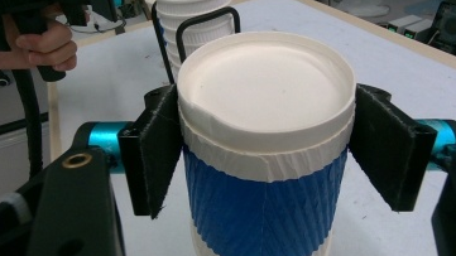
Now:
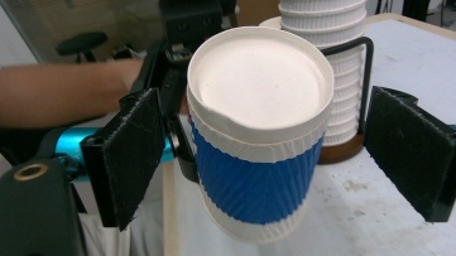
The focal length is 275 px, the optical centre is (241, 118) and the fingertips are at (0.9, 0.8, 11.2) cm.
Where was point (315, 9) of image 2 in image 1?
out of view
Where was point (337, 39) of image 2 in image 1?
[204, 9]
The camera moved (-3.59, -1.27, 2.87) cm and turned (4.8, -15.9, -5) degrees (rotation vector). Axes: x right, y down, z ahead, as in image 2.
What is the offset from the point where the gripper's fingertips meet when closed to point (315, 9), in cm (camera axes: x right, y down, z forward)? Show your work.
Same point in image 1: out of view, so can't triangulate
Estimated depth ≈ 21.8 cm
Right of the camera = (x - centre x) · depth / focal length = (315 - 241) · 21.8 / 275 = 5.9 cm
Down from the camera = (y - centre y) · depth / focal length = (9 - 118) · 21.8 / 275 = -8.6 cm
Offset = (right, down, depth) - fingertips = (5.9, -8.6, 21.8) - (0.9, 0.8, 11.2) = (5.0, -9.4, 10.6) cm
Between the fingers? no
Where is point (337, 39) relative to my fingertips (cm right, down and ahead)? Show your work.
Same point in image 1: (204, 9)
Lens distortion: small
With the camera's turn undone = (204, 9) rotated by (-4.8, 15.9, 5) degrees = (289, 35)
Shift in x = 289 - 337 = -48 px
Pixels from centre = 289 - 241 = 48 px
Depth = (focal length · move right - pixels from centre · move ahead) / shift = (275 · (-3.59) - 48 · 2.87) / (-48) = (-987.25 - 137.76) / (-48) = -1125.01 / (-48) = 23.4 cm
Right of the camera = (x - centre x) · depth / focal length = (337 - 241) · 23.4 / 275 = 8.2 cm
Down from the camera = (y - centre y) · depth / focal length = (39 - 118) · 23.4 / 275 = -6.7 cm
Offset = (right, down, depth) - fingertips = (8.2, -6.7, 23.4) - (0.9, 0.8, 11.2) = (7.3, -7.5, 12.2) cm
Between the fingers? no
